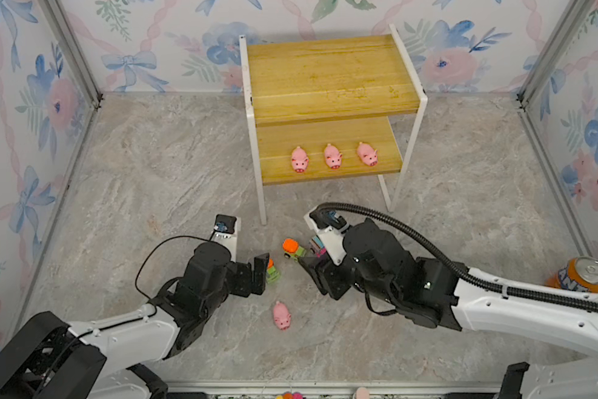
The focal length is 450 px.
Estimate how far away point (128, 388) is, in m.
0.61
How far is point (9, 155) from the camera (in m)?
0.90
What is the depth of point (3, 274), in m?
0.87
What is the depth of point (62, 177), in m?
1.11
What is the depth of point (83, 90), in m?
1.21
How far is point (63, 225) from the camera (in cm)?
99.0
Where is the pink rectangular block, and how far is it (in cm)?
(363, 395), 75.3 cm
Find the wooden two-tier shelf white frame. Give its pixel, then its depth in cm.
(312, 96), 76.8 cm
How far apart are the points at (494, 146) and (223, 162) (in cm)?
66.8
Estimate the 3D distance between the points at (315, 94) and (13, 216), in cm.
65.0
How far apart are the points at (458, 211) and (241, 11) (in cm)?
67.0
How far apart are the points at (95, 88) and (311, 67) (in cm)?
70.3
